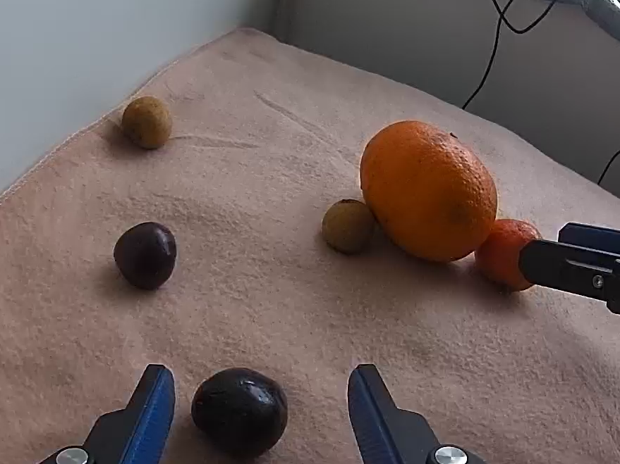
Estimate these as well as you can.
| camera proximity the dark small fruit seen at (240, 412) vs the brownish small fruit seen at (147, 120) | dark small fruit |
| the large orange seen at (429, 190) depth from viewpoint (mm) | 174 |
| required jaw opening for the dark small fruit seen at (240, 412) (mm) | 28 |
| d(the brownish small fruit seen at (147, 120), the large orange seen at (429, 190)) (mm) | 146 |
